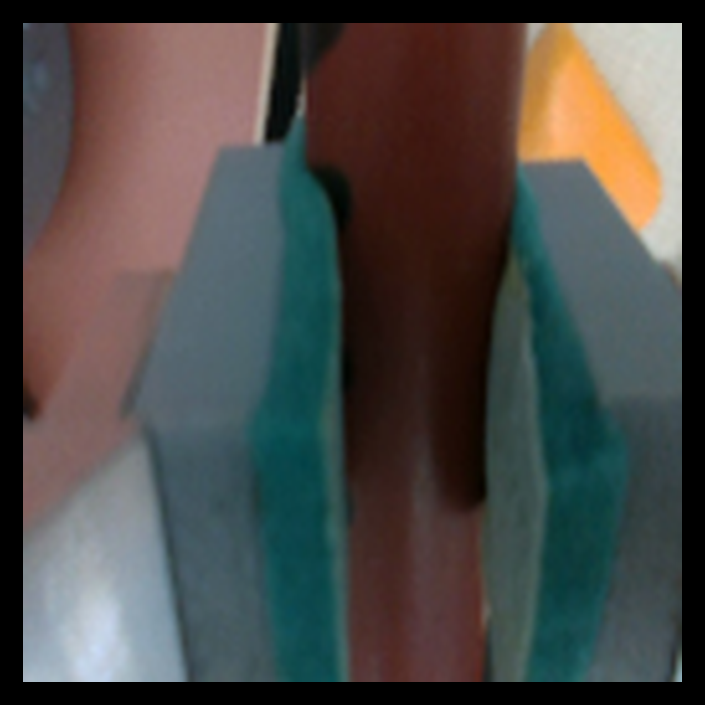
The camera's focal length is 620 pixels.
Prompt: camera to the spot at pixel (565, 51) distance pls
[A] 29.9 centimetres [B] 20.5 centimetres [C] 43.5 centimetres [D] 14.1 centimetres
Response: [B]

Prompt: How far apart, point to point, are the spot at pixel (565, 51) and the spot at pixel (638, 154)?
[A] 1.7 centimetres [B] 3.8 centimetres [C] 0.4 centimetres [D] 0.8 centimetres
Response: [B]

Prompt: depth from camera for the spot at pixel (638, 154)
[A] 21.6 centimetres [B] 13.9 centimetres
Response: [A]

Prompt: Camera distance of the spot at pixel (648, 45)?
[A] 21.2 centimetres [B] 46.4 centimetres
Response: [A]

